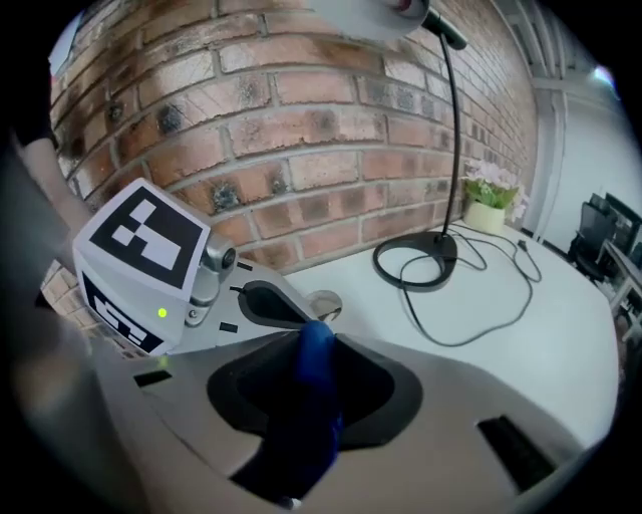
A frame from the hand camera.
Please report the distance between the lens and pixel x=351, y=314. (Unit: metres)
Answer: 0.191 metres
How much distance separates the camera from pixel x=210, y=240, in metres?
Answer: 0.088 metres
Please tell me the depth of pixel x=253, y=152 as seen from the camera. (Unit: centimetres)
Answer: 16.5 centimetres
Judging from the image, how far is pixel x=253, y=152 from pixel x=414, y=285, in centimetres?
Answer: 29.2 centimetres
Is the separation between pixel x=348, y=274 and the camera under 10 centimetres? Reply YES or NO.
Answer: NO
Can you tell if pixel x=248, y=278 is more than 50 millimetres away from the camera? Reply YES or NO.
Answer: YES
